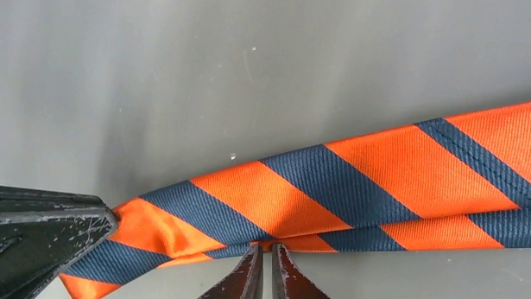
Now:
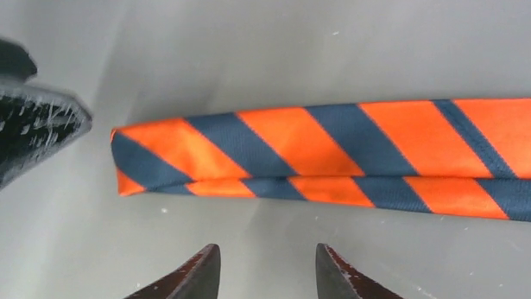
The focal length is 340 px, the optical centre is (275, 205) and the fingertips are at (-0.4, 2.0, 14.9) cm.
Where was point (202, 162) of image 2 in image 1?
[174, 240]
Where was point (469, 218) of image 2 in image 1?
[451, 251]
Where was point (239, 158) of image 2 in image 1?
[210, 229]
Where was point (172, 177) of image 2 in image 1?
[148, 261]
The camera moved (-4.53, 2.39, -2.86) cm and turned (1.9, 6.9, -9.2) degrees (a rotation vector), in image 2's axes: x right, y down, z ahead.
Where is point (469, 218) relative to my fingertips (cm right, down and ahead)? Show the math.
Match in image 1: (451, 251)
Lens distortion: small
Without the rotation = (451, 251) rotated by (-1.9, -6.9, 9.2) degrees = (393, 283)
Shift in x = 393 − 469 = -76 px
Pixels from centre = 393 − 275 = 118 px
Depth = (focal length × move right − pixels from centre × move ahead) / shift = (340 × (-4.53) − 118 × (-2.86)) / (-76) = (-1540.2 − (-337.48)) / (-76) = -1202.72 / (-76) = 15.8 cm
Right of the camera = (x − centre x) × depth / focal length = (469 − 275) × 15.8 / 340 = 9.0 cm
Down from the camera = (y − centre y) × depth / focal length = (218 − 205) × 15.8 / 340 = 0.6 cm
Offset = (right, down, depth) − fingertips = (9.0, 0.6, 15.8) − (-0.4, 2.0, 14.9) = (9.4, -1.4, 0.9) cm
Between the fingers? no
